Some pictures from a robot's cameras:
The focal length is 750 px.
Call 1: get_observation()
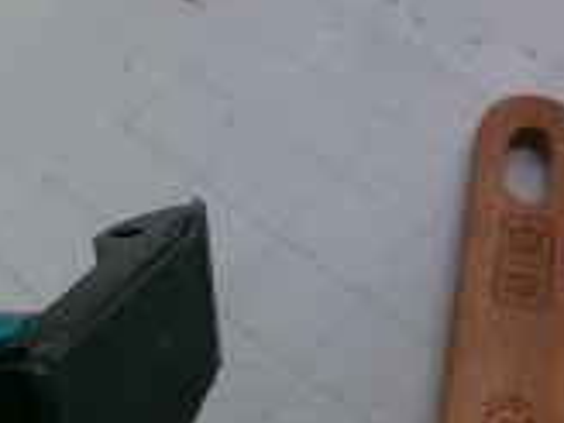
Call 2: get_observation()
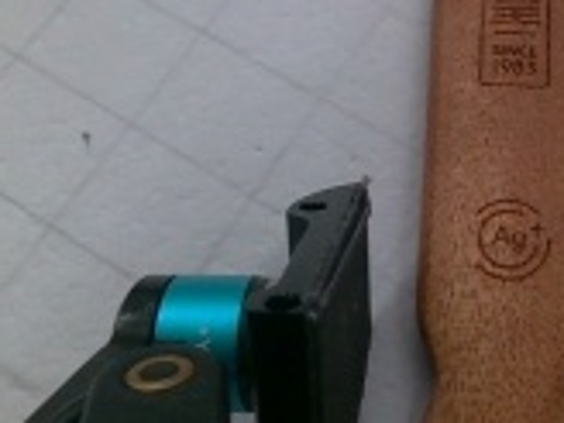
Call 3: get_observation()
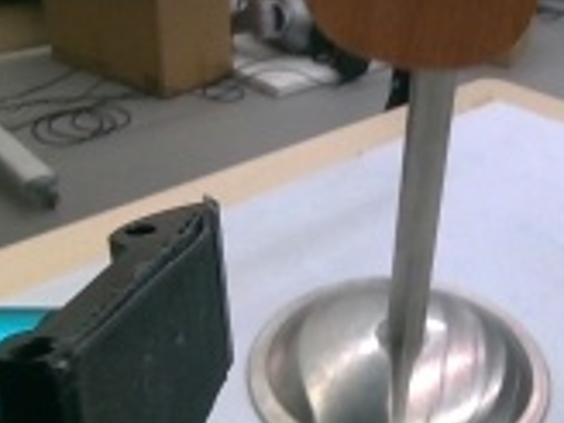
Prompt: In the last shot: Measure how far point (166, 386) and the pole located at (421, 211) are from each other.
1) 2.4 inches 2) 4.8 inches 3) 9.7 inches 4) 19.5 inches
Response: 3

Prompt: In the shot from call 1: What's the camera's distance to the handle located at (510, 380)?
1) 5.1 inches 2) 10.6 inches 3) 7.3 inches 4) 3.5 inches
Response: 1

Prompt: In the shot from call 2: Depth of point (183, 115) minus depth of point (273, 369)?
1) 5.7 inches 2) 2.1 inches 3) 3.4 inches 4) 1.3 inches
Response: 2

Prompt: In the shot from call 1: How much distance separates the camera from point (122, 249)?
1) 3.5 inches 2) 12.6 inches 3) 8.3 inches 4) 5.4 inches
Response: 1

